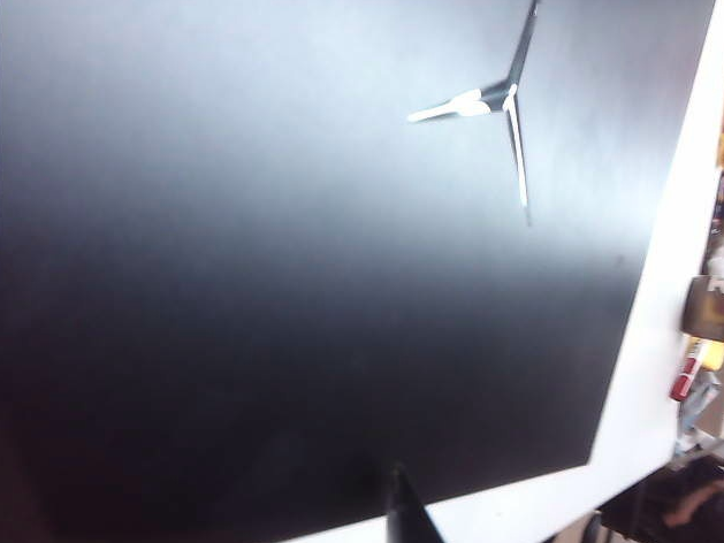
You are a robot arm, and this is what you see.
Could you estimate how far the three-pointed emblem located at [501, 100] is from the camera?
11.9 cm
What depth would a depth sensor at the camera report for pixel [386, 159]?
9.3 cm
Please report the distance between the lens and pixel [314, 494].
9.4 cm
Next: pixel [652, 292] or pixel [420, 44], which is closer to the camera?
pixel [420, 44]
